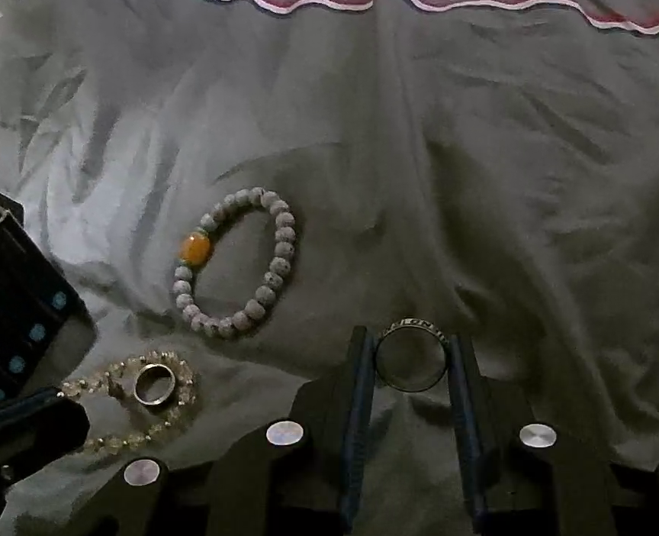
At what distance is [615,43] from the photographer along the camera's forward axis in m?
0.220

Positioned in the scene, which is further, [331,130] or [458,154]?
[331,130]

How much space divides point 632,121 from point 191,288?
0.224m

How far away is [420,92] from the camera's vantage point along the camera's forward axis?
0.219 m

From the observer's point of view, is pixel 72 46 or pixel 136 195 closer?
pixel 136 195

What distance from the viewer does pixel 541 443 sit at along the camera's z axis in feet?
0.243

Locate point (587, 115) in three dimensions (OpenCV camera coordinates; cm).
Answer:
(12.2, -7.3, 19.3)

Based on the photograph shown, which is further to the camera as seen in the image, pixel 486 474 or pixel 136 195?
pixel 136 195

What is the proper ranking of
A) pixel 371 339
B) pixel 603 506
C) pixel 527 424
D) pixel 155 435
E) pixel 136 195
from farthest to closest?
pixel 136 195
pixel 155 435
pixel 371 339
pixel 527 424
pixel 603 506

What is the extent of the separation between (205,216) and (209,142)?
0.062 m

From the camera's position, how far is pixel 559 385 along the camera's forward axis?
0.479 feet

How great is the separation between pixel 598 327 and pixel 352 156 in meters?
0.129

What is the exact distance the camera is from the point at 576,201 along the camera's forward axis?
0.171m

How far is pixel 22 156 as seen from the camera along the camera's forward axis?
290mm

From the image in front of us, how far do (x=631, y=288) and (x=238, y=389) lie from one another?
15.5 cm

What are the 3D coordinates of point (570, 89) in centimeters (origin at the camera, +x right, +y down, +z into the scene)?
(12.0, -9.0, 20.4)

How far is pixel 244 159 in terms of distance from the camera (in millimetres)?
245

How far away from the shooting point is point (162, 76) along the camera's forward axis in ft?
1.013

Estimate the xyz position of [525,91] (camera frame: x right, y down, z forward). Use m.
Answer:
(0.097, -0.089, 0.211)

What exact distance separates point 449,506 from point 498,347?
2.32 inches

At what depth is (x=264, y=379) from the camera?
0.591ft

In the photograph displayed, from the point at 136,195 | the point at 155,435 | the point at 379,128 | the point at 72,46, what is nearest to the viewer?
the point at 155,435

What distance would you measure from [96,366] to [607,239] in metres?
0.233
